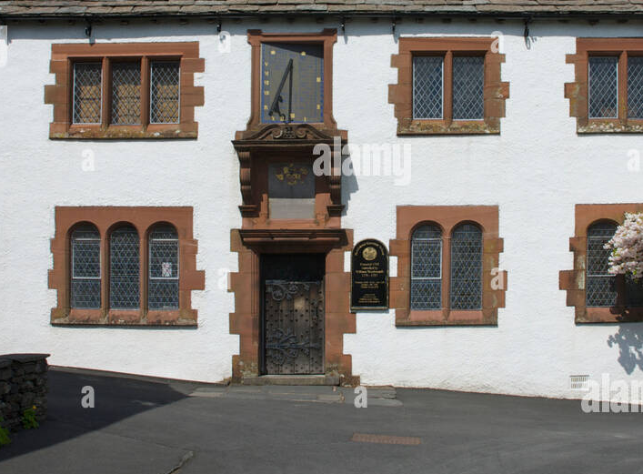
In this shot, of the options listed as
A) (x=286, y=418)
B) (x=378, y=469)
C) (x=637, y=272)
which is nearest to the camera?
(x=378, y=469)

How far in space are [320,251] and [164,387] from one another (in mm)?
3767

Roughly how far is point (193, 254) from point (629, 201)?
8.38 m

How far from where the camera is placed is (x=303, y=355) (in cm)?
1621

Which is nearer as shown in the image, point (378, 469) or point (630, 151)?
point (378, 469)

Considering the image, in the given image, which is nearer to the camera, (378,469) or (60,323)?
(378,469)

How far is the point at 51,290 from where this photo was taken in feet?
53.4

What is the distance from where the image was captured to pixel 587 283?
618 inches

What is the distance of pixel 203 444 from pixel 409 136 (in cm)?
748

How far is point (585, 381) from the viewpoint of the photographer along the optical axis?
15633mm

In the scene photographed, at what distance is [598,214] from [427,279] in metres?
3.47

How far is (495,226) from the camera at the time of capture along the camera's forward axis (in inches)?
616

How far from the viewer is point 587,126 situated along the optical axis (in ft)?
51.3

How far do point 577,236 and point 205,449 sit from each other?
8.49 m

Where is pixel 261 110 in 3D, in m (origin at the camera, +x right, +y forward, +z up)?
(-1.14, 15.90, 2.43)

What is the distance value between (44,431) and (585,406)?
30.3 feet

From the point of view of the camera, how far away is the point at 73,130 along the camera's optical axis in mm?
16262

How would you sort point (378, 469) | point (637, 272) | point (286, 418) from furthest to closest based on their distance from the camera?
point (637, 272), point (286, 418), point (378, 469)

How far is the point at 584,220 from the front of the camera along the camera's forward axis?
15.5 meters

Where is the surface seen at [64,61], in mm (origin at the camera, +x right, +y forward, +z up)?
(-4988, 16264, 3417)

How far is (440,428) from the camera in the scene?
1241cm

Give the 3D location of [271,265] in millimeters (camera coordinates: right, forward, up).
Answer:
(-961, 16196, -539)
